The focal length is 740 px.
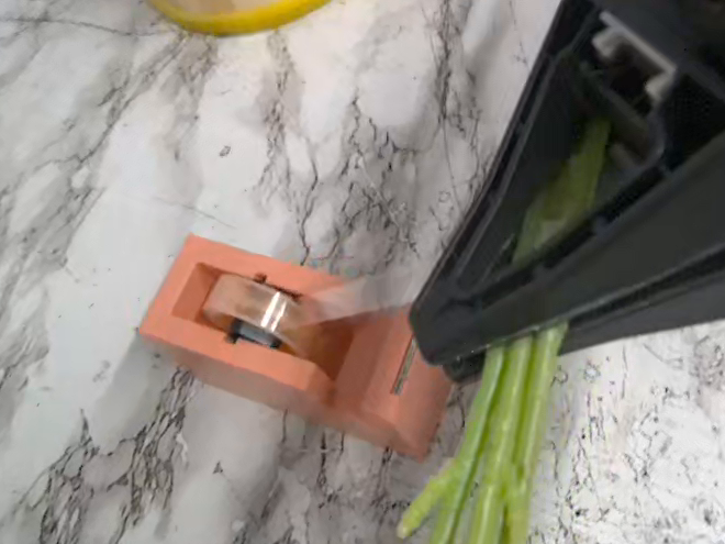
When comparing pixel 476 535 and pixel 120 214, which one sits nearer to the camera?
pixel 476 535

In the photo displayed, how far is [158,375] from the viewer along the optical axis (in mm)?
348

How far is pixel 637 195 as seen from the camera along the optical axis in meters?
0.123

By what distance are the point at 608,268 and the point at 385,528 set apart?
7.61 inches

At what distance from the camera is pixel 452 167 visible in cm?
35.5

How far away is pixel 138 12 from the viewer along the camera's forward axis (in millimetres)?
457

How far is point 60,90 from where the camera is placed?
44.3 cm

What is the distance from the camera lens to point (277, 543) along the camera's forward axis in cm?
30.2

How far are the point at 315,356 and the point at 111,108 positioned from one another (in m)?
0.214

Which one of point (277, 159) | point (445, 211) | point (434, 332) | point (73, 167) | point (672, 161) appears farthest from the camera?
point (73, 167)

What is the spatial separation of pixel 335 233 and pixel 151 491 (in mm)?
130

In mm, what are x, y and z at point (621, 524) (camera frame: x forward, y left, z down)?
(270, -98, 88)

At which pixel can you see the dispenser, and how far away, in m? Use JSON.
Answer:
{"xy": [286, 346], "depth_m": 0.291}

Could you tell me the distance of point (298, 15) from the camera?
0.422 meters

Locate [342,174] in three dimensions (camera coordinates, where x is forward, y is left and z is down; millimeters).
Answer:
(370, 8, -46)

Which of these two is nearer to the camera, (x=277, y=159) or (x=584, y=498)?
(x=584, y=498)

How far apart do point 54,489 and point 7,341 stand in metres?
0.078

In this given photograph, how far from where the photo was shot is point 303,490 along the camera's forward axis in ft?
1.012
